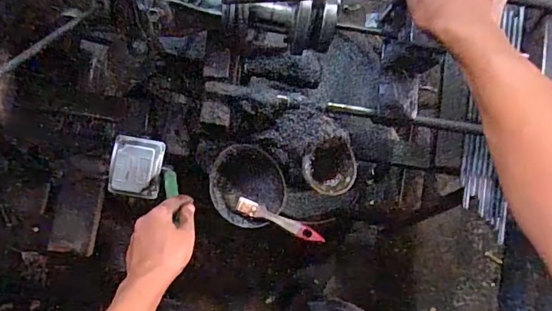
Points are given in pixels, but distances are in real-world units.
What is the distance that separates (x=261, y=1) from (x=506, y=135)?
358 millimetres

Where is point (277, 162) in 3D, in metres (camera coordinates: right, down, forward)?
(0.003, 0.011, 0.667)

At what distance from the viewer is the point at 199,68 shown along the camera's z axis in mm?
600

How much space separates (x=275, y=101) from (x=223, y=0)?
15.1 centimetres

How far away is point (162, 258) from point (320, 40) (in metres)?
0.336

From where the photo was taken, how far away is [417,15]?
1.347 feet

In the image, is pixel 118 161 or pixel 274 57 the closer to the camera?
pixel 118 161

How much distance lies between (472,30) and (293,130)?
29.3cm

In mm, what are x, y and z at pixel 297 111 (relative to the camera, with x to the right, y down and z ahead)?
(31, -62, 612)

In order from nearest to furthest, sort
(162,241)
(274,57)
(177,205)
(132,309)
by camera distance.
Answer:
(132,309)
(162,241)
(177,205)
(274,57)

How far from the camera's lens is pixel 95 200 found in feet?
3.594

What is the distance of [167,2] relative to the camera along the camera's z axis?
535mm

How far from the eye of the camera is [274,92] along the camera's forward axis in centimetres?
60.5

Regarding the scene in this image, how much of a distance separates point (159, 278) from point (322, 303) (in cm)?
24.7

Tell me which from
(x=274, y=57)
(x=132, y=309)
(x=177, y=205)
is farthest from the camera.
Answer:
(x=274, y=57)

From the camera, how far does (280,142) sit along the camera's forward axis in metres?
0.636

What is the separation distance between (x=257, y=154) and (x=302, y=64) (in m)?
0.167

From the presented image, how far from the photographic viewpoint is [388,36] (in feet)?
1.993

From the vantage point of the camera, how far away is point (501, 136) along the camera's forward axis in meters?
0.319

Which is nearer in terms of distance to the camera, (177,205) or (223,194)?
(177,205)

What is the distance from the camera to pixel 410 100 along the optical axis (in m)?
0.599

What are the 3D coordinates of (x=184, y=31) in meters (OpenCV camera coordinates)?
(-0.123, -0.167, 0.580)

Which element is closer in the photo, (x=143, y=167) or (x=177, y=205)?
(x=177, y=205)
